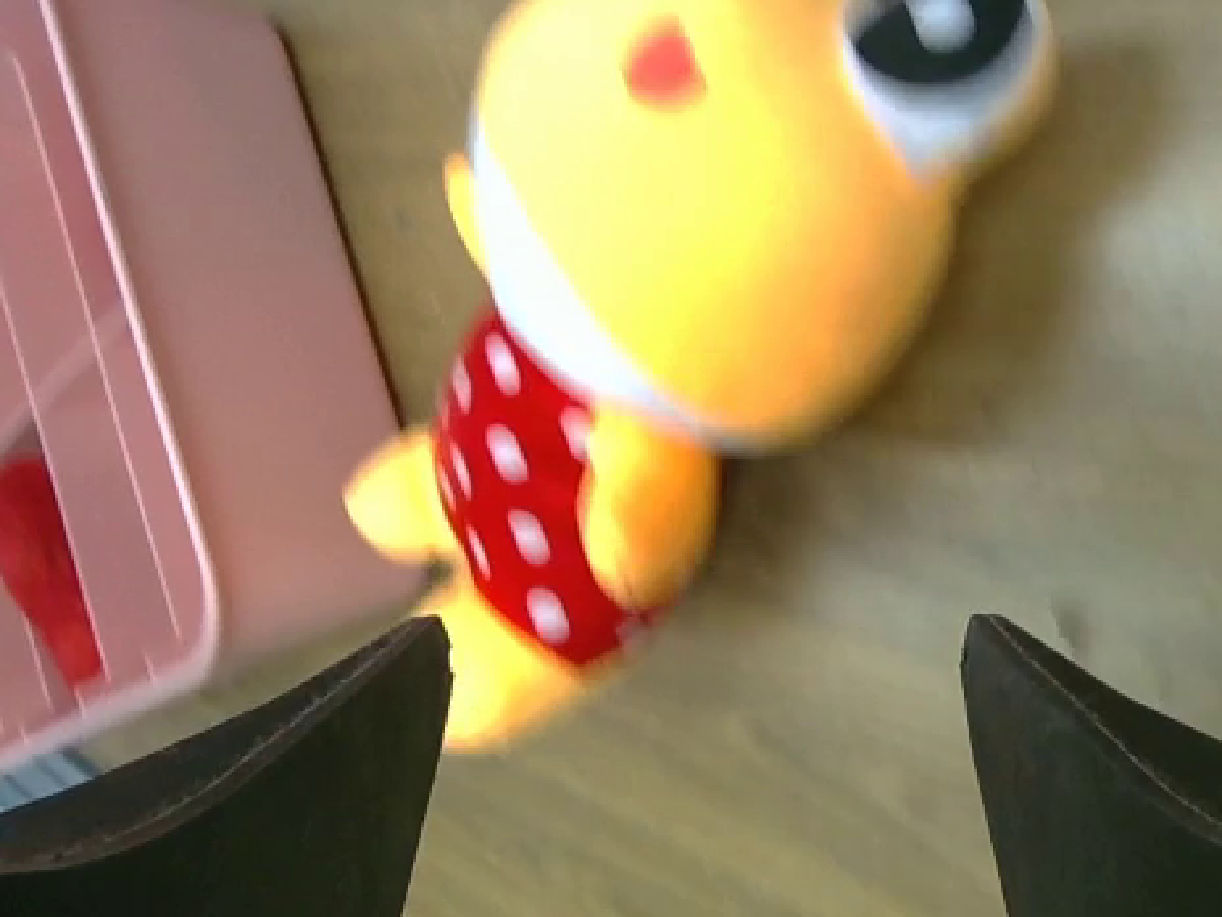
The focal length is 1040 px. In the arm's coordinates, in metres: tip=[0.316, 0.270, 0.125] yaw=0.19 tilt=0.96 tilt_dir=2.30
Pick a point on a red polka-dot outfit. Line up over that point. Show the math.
Red polka-dot outfit: pixel (512, 428)
Spot straight below the gripper: (998, 556)
Error right in the picture ~ -0.080 m
Error up in the picture ~ 0.031 m
Picture right, in the arm's axes = (cos(yaw), sin(yaw)) = (cos(0.19), sin(0.19)) = (0.982, 0.189)
Picture up, in the arm's axes = (-sin(yaw), cos(yaw)) = (-0.189, 0.982)
Move = error right * picture right + error up * picture up = -0.080 * (0.982, 0.189) + 0.031 * (-0.189, 0.982) = (-0.084, 0.015) m
Target = tip + move = (0.316, 0.270) + (-0.084, 0.015) = (0.232, 0.285) m
Length of the move = sqrt((-0.084)**2 + 0.015**2) = 0.085 m
Lined up before moving (within 0.02 m)? 0.085 >= 0.02, so no
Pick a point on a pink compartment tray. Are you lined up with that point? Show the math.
Pink compartment tray: pixel (125, 291)
Spot straight below the gripper: (998, 556)
Error right in the picture ~ -0.215 m
Error up in the picture ~ 0.070 m
Picture right, in the arm's axes = (cos(yaw), sin(yaw)) = (cos(0.19), sin(0.19)) = (0.982, 0.189)
Picture up, in the arm's axes = (-sin(yaw), cos(yaw)) = (-0.189, 0.982)
Move = error right * picture right + error up * picture up = -0.215 * (0.982, 0.189) + 0.070 * (-0.189, 0.982) = (-0.224, 0.028) m
Target = tip + move = (0.316, 0.270) + (-0.224, 0.028) = (0.092, 0.298) m
Length of the move = sqrt((-0.224)**2 + 0.028**2) = 0.226 m
Lined up (within 0.02 m)? 0.226 >= 0.02, so no
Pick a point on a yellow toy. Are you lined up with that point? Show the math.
Yellow toy: pixel (746, 104)
Spot straight below the gripper: (998, 556)
Error right in the picture ~ -0.008 m
Error up in the picture ~ 0.083 m
Picture right, in the arm's axes = (cos(yaw), sin(yaw)) = (cos(0.19), sin(0.19)) = (0.982, 0.189)
Picture up, in the arm's axes = (-sin(yaw), cos(yaw)) = (-0.189, 0.982)
Move = error right * picture right + error up * picture up = -0.008 * (0.982, 0.189) + 0.083 * (-0.189, 0.982) = (-0.024, 0.080) m
Target = tip + move = (0.316, 0.270) + (-0.024, 0.080) = (0.292, 0.350) m
Length of the move = sqrt((-0.024)**2 + 0.080**2) = 0.084 m
Lined up (within 0.02 m)? 0.084 >= 0.02, so no
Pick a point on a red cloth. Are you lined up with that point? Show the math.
Red cloth: pixel (19, 528)
Spot straight below the gripper: (998, 556)
Error right in the picture ~ -0.339 m
Error up in the picture ~ -0.003 m
Picture right, in the arm's axes = (cos(yaw), sin(yaw)) = (cos(0.19), sin(0.19)) = (0.982, 0.189)
Picture up, in the arm's axes = (-sin(yaw), cos(yaw)) = (-0.189, 0.982)
Move = error right * picture right + error up * picture up = -0.339 * (0.982, 0.189) + (-0.003) * (-0.189, 0.982) = (-0.332, -0.067) m
Target = tip + move = (0.316, 0.270) + (-0.332, -0.067) = (-0.016, 0.203) m
Length of the move = sqrt((-0.332)**2 + (-0.067)**2) = 0.339 m
Lined up (within 0.02 m)? 0.339 >= 0.02, so no
